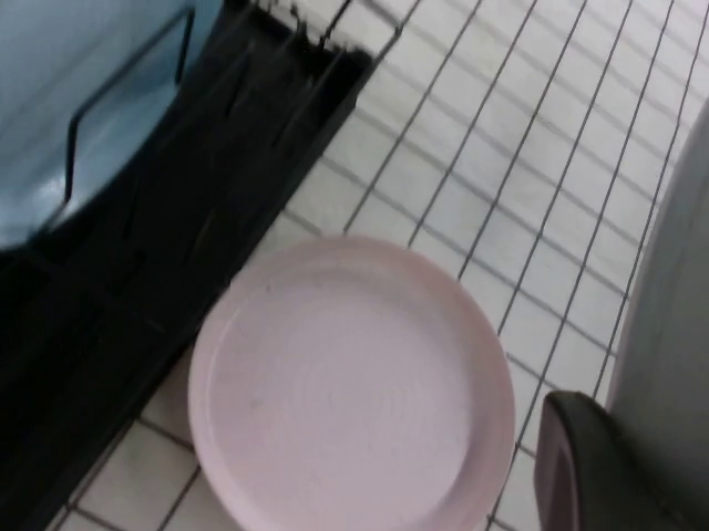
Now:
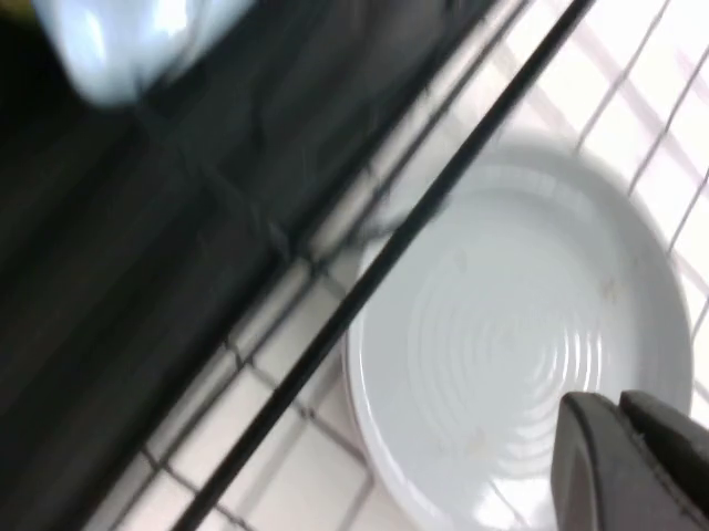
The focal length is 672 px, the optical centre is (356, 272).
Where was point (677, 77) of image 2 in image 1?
[500, 163]
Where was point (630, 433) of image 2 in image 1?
on the gripper
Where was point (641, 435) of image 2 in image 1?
on the gripper
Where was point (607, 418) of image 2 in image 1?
on the gripper
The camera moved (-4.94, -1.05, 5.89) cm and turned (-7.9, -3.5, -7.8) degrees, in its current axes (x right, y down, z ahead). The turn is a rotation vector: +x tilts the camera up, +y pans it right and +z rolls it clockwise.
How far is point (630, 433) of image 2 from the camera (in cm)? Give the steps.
Match in image 1: it moves with the camera, so can't triangulate
Estimated depth ≈ 9.7 cm
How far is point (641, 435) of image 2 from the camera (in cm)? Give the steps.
Match in image 1: it moves with the camera, so can't triangulate
Estimated depth ≈ 9.8 cm
